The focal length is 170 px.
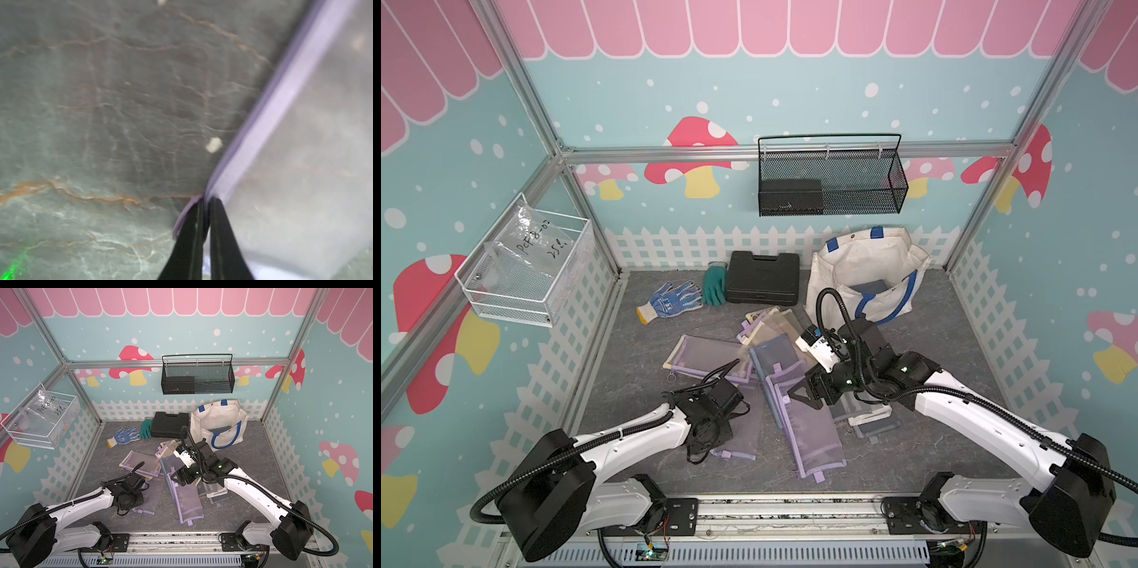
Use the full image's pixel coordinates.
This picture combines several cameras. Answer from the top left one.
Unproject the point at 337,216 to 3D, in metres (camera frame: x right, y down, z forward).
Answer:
(0.093, 0.044, 0.099)

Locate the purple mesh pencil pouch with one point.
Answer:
[329, 158]

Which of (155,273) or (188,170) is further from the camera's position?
(155,273)

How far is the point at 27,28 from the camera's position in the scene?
68 mm

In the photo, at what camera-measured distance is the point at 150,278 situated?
0.414ft

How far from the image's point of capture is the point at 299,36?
0.207 feet

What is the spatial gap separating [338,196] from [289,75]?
0.08 meters

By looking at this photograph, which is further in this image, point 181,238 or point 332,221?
point 332,221

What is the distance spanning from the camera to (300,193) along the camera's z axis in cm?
9.3

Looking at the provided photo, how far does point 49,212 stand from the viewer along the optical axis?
0.339 feet

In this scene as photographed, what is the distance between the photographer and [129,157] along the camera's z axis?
88mm

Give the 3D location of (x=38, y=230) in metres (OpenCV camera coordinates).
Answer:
(-0.083, 0.048, 0.109)

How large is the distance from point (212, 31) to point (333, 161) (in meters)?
0.09

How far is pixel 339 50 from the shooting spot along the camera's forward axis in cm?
6.4

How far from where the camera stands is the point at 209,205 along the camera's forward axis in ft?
0.30

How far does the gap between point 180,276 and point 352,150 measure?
0.319 ft

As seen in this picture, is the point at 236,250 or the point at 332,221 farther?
the point at 332,221

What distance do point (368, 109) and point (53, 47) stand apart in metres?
0.14
